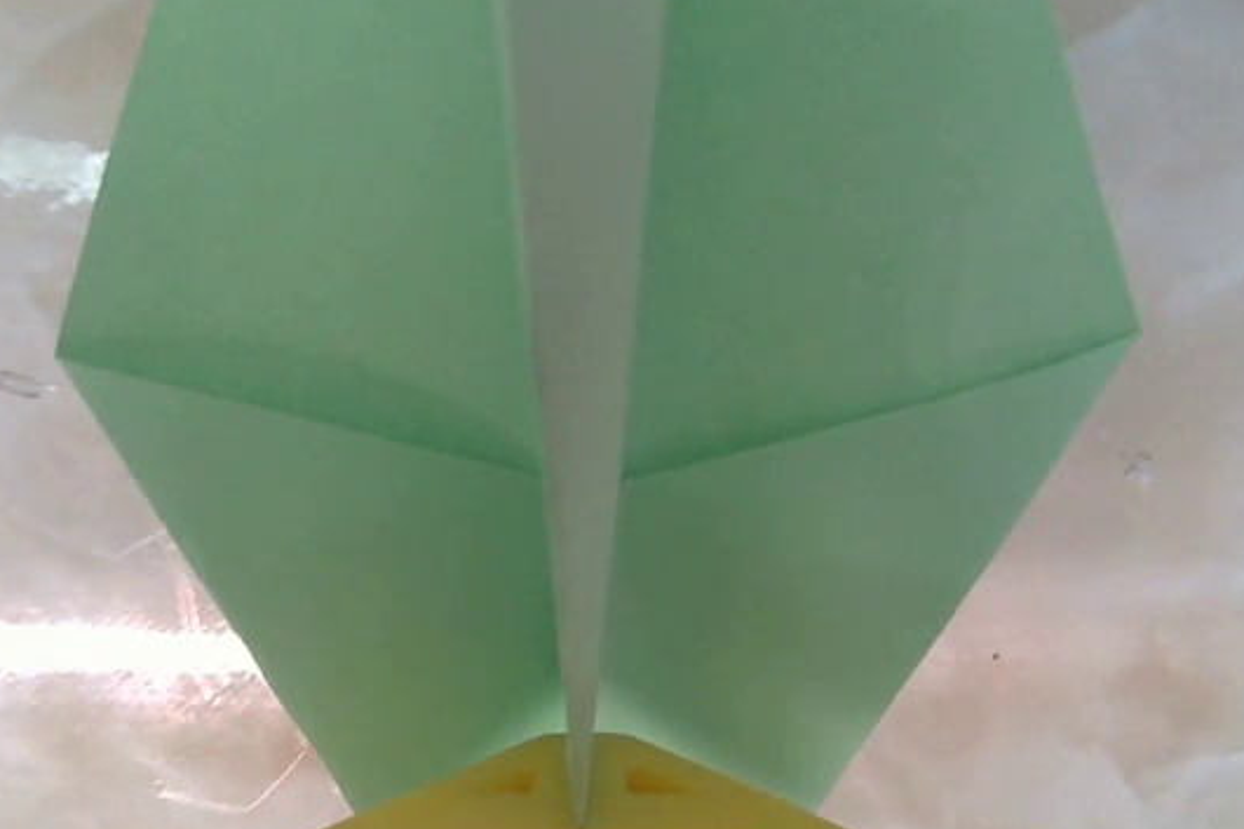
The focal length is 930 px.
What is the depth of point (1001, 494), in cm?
11.1
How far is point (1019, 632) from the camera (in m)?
0.133
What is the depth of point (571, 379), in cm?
9.7
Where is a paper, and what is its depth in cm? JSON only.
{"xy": [597, 306], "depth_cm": 9.7}
